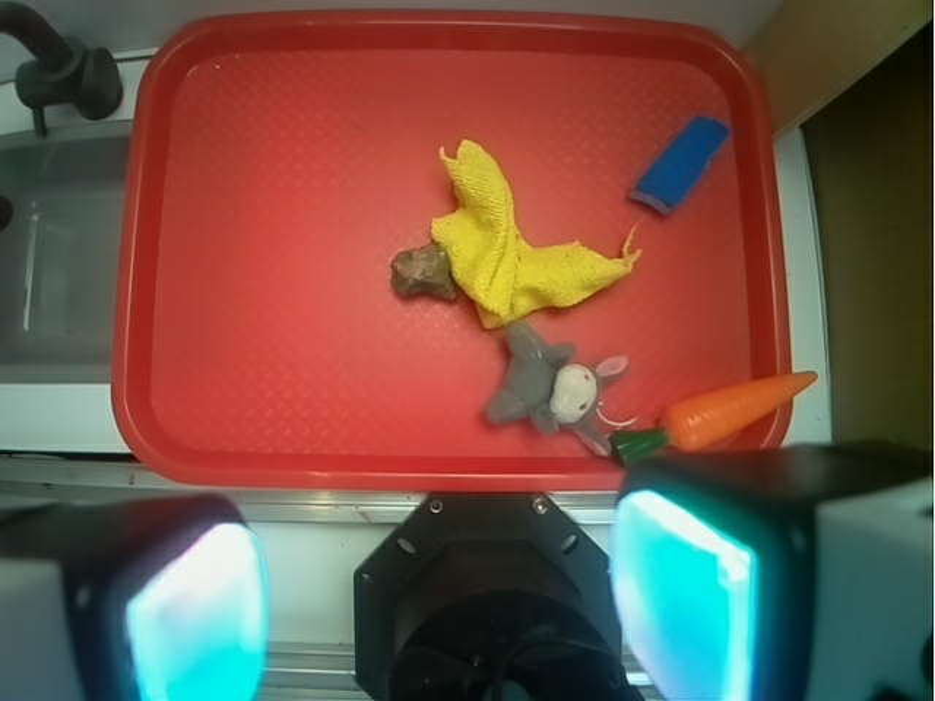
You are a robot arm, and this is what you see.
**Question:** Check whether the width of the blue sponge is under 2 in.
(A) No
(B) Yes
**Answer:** B

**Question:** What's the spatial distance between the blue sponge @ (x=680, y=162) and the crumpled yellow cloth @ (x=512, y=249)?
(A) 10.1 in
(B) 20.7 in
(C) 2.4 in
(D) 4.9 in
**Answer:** D

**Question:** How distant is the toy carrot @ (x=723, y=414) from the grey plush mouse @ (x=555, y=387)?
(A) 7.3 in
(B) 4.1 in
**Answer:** B

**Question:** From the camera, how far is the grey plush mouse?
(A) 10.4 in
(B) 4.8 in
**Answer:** A

